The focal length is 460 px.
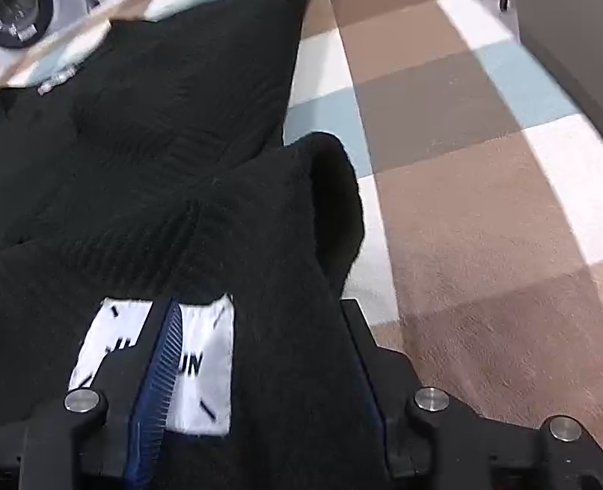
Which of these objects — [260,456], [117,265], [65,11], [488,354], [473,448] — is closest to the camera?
[473,448]

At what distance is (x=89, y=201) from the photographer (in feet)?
0.74

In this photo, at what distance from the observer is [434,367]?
4.98 inches

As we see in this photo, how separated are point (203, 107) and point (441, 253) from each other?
0.14m

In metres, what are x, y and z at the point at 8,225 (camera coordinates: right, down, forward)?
(-0.182, -0.009, 0.247)

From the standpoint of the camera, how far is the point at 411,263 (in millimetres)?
148

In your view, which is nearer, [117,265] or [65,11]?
[117,265]

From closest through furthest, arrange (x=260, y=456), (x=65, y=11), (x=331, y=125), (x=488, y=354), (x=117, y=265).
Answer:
1. (x=260, y=456)
2. (x=488, y=354)
3. (x=117, y=265)
4. (x=331, y=125)
5. (x=65, y=11)

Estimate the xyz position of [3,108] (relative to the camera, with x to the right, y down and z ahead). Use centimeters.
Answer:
(-31.7, -14.1, 40.2)

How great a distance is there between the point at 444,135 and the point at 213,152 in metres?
0.10

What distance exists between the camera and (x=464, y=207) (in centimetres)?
15.2

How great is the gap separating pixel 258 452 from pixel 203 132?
16.4 cm

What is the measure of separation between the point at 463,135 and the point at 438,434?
129mm

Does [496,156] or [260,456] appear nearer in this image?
[260,456]

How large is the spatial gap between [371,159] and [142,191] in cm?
10.8

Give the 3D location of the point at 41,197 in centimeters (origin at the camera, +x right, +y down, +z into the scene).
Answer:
(-15.8, -2.6, 24.8)

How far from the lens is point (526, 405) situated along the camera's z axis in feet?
0.36

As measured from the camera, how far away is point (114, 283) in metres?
0.15

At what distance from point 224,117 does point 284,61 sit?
50 mm

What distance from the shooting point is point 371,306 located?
14.5 cm

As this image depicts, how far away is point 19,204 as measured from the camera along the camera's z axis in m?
0.26

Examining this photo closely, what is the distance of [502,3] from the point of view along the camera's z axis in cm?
99.1

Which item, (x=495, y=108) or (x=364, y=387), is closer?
(x=364, y=387)
